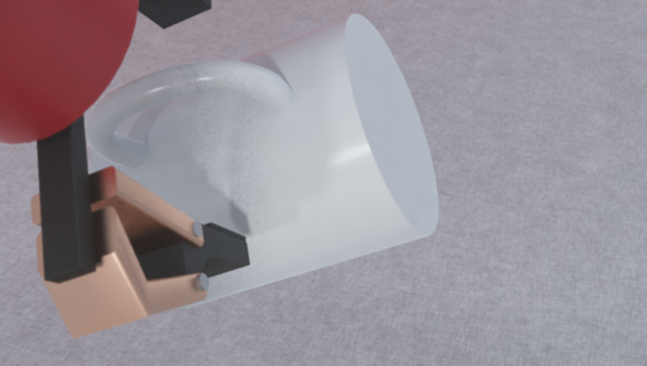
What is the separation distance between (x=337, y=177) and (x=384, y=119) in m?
0.034

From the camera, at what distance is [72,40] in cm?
19.0

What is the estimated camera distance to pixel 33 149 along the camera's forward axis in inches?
81.74

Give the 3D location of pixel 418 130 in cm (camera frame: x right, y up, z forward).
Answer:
(3.8, 2.1, 34.2)

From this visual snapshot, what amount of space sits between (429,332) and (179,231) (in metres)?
1.323

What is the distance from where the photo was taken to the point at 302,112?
279 mm

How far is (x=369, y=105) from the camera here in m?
0.287

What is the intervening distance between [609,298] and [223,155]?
56.32 inches

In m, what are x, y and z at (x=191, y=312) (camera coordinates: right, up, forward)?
(-0.240, -0.234, 1.556)

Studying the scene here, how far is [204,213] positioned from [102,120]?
47 mm

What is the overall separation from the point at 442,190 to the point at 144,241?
170.9 centimetres

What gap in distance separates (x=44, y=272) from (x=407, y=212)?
5.07 inches

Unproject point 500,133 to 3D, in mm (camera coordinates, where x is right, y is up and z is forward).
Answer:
(440, 124, 2138)

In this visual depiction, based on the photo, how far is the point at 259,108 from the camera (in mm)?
286

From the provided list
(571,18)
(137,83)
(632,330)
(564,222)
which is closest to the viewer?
(137,83)

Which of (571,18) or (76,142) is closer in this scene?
(76,142)

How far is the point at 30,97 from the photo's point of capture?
0.193 m

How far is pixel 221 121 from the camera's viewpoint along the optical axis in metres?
0.292

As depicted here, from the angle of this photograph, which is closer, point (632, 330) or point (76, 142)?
point (76, 142)

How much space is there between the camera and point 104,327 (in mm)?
209

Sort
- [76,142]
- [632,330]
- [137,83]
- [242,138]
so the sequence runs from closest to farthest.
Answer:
1. [76,142]
2. [137,83]
3. [242,138]
4. [632,330]

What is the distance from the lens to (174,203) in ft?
0.971
